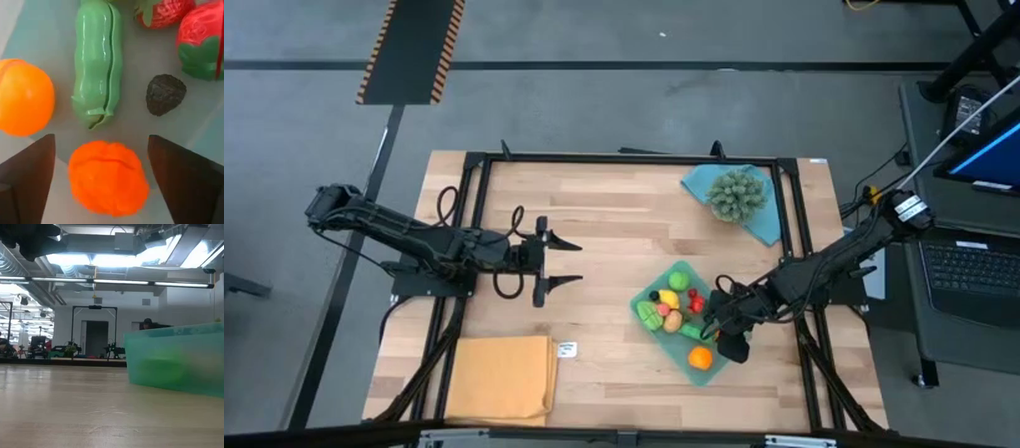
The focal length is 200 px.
viewer distance to the pea pod at (96, 62) - 12.8 centimetres
nearer the camera, the strawberry at (161, 12) or the point at (124, 89) - the strawberry at (161, 12)
the point at (158, 157) z-depth - 9.7 centimetres
